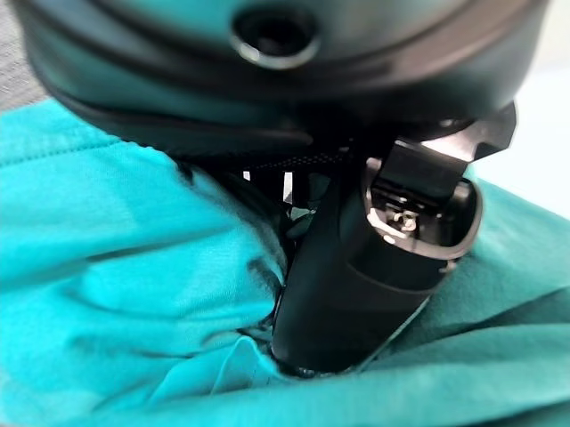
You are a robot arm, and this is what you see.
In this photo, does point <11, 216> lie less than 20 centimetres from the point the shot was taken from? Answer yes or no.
Yes
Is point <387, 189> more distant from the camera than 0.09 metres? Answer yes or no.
No
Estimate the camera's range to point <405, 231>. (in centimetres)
Roughly 6.2 centimetres
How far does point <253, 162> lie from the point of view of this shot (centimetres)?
Roughly 7.9 centimetres
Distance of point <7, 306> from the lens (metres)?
Roughly 0.091 metres
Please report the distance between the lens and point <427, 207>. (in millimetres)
Roughly 66 millimetres
